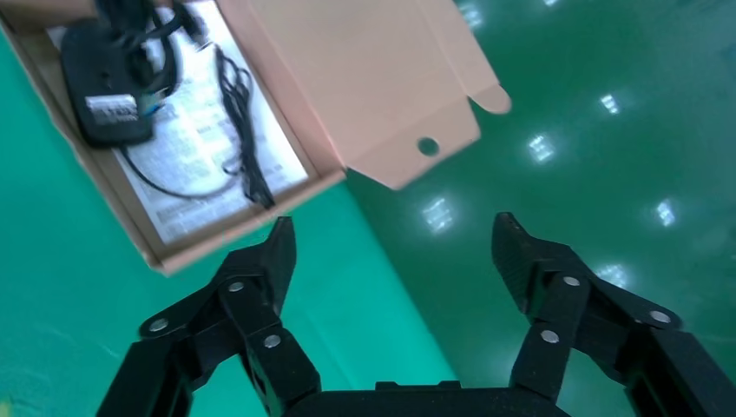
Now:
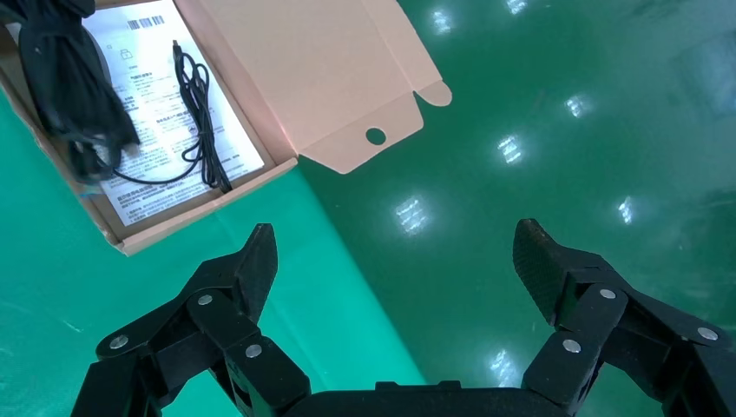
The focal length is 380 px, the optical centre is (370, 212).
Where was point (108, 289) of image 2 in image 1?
[146, 311]
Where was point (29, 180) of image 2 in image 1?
[68, 194]
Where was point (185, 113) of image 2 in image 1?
[226, 121]
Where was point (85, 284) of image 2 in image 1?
[123, 305]
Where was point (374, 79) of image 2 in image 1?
[426, 84]
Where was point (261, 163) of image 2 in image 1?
[305, 176]
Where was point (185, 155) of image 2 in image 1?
[225, 167]
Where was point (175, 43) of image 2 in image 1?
[217, 46]
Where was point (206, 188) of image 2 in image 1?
[247, 204]
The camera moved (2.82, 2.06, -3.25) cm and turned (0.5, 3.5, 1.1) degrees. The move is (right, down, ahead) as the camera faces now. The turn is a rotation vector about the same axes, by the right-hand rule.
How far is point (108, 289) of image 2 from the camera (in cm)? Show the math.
In image 1: (146, 311)
Lens distortion: small
Corrected for the turn = (146, 311) rotated by (-0.5, -3.5, -1.1) degrees = (115, 323)
Disparity in y = 323 − 289 = 34 px
Pixels from centre = 323 − 212 = 111 px
Depth = (focal length × move down − pixels from centre × move ahead) / disparity = (380 × 2.06 − 111 × (-3.25)) / 34 = (782.8 − (-360.75)) / 34 = 1143.55 / 34 = 33.6 cm
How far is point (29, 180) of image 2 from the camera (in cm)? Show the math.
In image 1: (68, 194)
Lens distortion: small
Corrected for the turn = (68, 194) rotated by (-0.5, -3.5, -1.1) degrees = (28, 203)
Disparity in y = 203 − 180 = 23 px
Pixels from centre = 203 − 212 = -9 px
Depth = (focal length × move down − pixels from centre × move ahead) / disparity = (380 × 2.06 − (-9) × (-3.25)) / 23 = (782.8 − 29.25) / 23 = 753.55 / 23 = 32.8 cm
